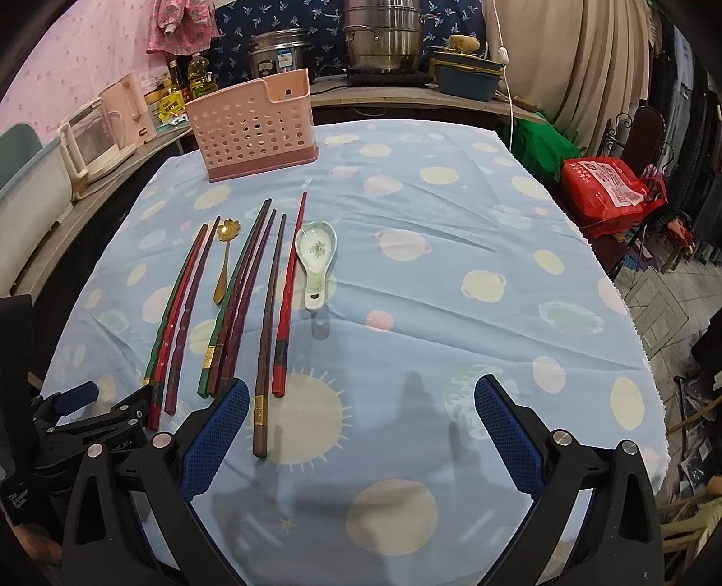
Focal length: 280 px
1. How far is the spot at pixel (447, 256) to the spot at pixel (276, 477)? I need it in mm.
My estimate is 216 millimetres.
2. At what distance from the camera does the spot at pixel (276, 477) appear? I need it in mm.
Roughly 136 millimetres from the viewpoint.
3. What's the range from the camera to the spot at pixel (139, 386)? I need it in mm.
Maybe 171 millimetres.
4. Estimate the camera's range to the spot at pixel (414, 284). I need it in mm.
Somewhere near 218 millimetres.
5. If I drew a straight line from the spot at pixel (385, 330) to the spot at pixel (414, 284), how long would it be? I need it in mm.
48 millimetres or so.
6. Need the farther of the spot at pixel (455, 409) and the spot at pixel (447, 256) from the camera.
That would be the spot at pixel (447, 256).
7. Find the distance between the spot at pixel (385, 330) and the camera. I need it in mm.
About 195 millimetres.
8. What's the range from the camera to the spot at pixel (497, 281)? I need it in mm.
It's roughly 216 millimetres from the lens.
